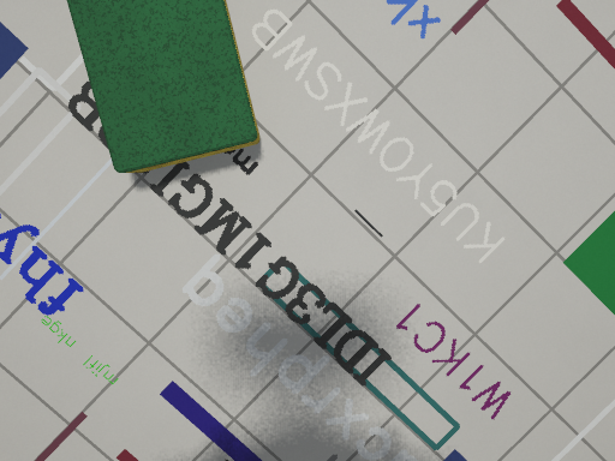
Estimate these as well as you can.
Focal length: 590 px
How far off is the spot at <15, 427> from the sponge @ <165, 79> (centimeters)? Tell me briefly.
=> The direct distance between the sponge @ <165, 79> and the spot at <15, 427> works out to 18.4cm.
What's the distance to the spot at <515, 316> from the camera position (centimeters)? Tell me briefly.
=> The estimated depth of the spot at <515, 316> from the camera is 28.8cm.
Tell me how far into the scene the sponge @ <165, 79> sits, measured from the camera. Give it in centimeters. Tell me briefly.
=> The distance between the lens and the sponge @ <165, 79> is 23.3cm.
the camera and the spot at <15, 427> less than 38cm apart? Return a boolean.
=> true
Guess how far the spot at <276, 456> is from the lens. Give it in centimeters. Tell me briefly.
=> Looking through the camera, the spot at <276, 456> is about 29.1cm away.
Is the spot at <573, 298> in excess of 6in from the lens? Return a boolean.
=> true
